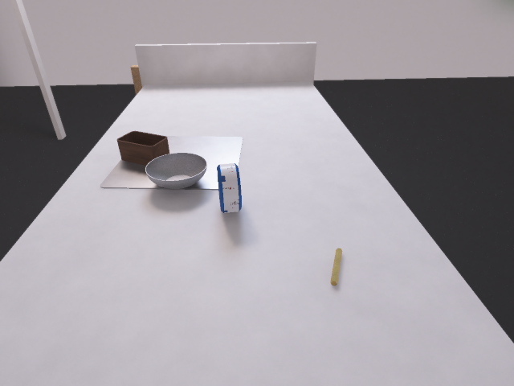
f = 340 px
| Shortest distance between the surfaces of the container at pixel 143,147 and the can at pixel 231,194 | 8 inches |
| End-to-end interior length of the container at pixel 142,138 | 4 inches |
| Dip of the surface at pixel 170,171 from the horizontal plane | 33° |
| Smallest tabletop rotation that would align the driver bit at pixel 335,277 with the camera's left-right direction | 73° |
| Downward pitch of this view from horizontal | 32° |
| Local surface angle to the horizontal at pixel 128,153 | 90° |
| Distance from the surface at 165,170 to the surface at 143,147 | 3 inches |
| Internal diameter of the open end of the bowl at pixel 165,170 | 5 inches |
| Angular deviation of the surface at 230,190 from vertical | 26° |
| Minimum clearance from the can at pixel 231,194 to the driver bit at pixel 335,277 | 7 inches |
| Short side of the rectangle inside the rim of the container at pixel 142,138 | 2 inches |
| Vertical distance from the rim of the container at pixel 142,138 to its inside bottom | 2 inches |
